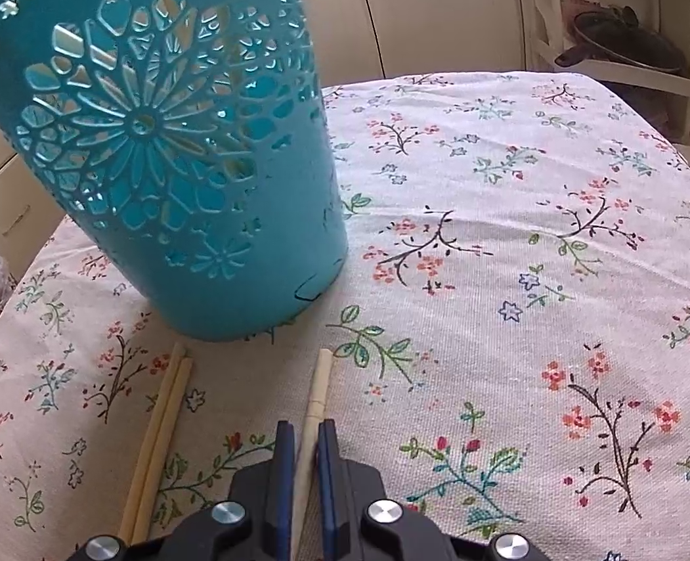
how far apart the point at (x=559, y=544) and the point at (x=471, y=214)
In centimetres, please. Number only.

14.7

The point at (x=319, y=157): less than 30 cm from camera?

yes

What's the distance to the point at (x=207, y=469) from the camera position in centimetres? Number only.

12.2

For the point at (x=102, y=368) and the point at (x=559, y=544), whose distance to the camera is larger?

point at (x=102, y=368)

